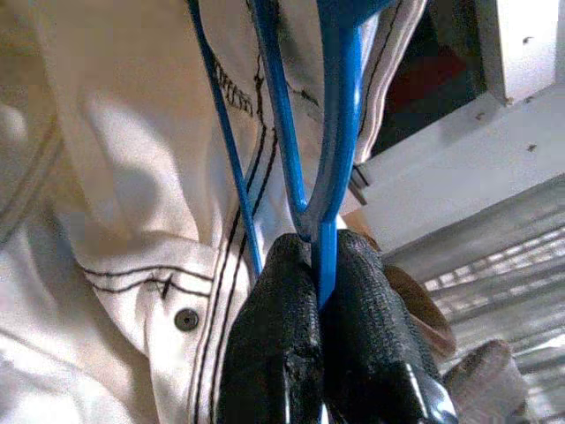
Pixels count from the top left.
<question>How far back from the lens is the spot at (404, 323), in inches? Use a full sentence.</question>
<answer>Measured from the camera, the spot at (404, 323) is 2.4 in away.</answer>
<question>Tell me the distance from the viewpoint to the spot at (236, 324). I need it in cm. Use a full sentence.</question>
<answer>Along the camera's viewing axis, the spot at (236, 324) is 6.6 cm out.</answer>
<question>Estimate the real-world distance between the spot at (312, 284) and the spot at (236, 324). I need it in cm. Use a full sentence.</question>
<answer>A string stretched from the spot at (312, 284) to the spot at (236, 324) would measure 1.6 cm.</answer>
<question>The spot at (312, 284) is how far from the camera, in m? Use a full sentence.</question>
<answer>The estimated depth of the spot at (312, 284) from the camera is 0.071 m.</answer>
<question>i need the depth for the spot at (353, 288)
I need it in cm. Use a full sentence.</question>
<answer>Measured from the camera, the spot at (353, 288) is 6.8 cm away.</answer>
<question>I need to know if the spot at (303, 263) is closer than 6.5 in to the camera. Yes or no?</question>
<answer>Yes</answer>
